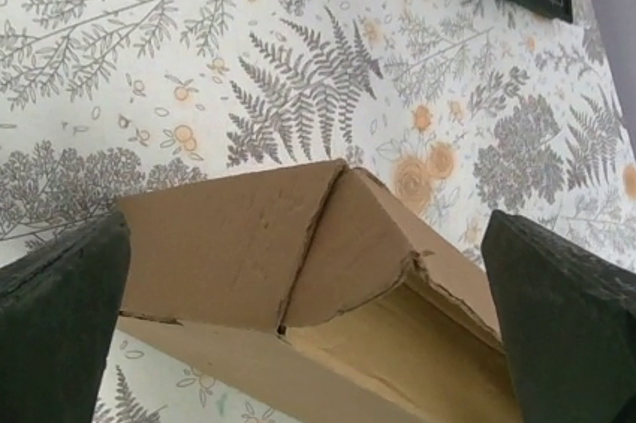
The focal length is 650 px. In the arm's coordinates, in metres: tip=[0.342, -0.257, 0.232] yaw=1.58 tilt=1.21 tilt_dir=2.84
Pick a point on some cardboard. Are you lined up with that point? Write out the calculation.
Cardboard: at (298, 289)
Spot straight below the gripper: (28, 261)
Offset right in the image ≈ 0.026 m
Offset up in the image ≈ -0.014 m
Image right, in the arm's axes = (cos(yaw), sin(yaw)) = (cos(1.58), sin(1.58)) = (-0.009, 1.000)
Image up, in the arm's axes = (-sin(yaw), cos(yaw)) = (-1.000, -0.009)
Move = offset right · image right + offset up · image up = 0.026 · (-0.009, 1.000) + (-0.014) · (-1.000, -0.009) = (0.014, 0.026) m
New position = tip + move = (0.342, -0.257) + (0.014, 0.026) = (0.356, -0.231) m
Distance to move = √(0.014² + 0.026²) = 0.030 m
Lined up (within 0.02 m)? 0.030 ≥ 0.02, so no
